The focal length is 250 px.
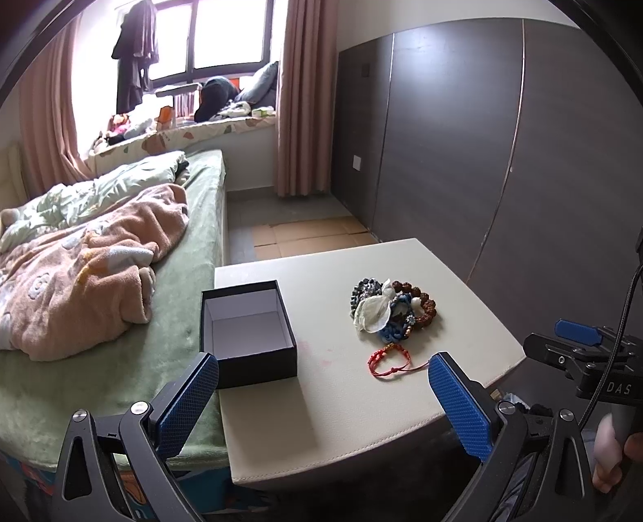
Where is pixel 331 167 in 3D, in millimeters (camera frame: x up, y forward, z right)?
(722, 1845, 73)

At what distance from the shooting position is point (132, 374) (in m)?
0.240

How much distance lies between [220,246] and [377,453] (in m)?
0.605

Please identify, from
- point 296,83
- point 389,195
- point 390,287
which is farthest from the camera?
point 296,83

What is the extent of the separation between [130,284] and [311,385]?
0.979 ft

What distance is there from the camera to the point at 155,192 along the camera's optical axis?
615 millimetres

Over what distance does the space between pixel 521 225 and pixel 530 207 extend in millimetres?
63

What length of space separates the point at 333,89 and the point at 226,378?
183.9cm

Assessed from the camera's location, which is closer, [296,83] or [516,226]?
[516,226]

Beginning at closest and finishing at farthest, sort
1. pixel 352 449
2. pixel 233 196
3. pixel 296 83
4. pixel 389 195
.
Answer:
pixel 352 449
pixel 389 195
pixel 296 83
pixel 233 196

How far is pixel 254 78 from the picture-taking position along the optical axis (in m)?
1.634

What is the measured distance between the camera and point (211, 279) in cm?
41.6

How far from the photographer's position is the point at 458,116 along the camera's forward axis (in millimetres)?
686

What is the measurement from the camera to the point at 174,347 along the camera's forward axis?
286 mm

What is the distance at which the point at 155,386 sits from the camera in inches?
9.19

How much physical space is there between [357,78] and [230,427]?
1694mm

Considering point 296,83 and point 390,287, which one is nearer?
point 390,287

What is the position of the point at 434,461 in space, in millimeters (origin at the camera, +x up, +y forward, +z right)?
(-548, 477, 317)

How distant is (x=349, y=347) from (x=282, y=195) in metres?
1.607

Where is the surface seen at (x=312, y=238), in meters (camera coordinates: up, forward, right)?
(0.126, 1.411, -0.051)

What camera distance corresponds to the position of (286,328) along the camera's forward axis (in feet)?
0.909

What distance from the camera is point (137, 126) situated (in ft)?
5.018

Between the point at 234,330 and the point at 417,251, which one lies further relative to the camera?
the point at 417,251
